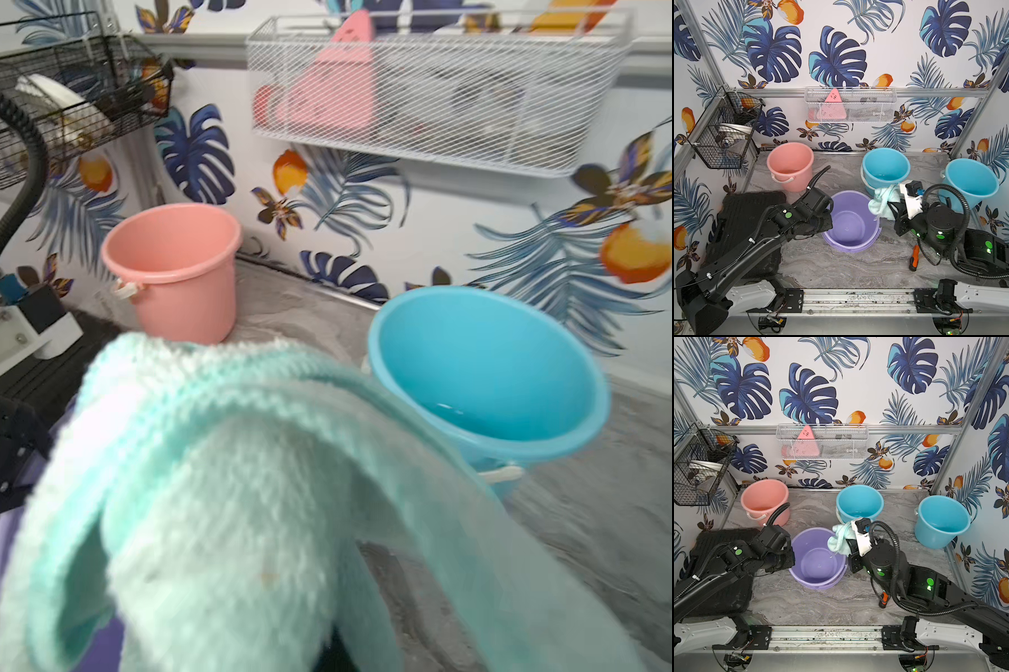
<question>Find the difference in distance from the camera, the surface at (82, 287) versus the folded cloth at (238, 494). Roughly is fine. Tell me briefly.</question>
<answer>708 mm farther.</answer>
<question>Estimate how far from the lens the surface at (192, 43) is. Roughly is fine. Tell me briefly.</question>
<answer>598 mm.</answer>
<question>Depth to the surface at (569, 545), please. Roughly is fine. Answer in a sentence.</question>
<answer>The depth is 492 mm.</answer>
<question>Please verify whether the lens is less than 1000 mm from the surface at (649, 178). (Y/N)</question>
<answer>Y.</answer>
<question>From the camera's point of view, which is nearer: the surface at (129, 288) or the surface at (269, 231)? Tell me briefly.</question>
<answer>Should be the surface at (129, 288).</answer>
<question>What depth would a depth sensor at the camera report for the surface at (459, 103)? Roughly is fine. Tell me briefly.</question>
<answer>Roughly 451 mm.</answer>
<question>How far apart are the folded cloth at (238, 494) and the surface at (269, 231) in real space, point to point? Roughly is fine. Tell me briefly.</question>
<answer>approx 798 mm</answer>
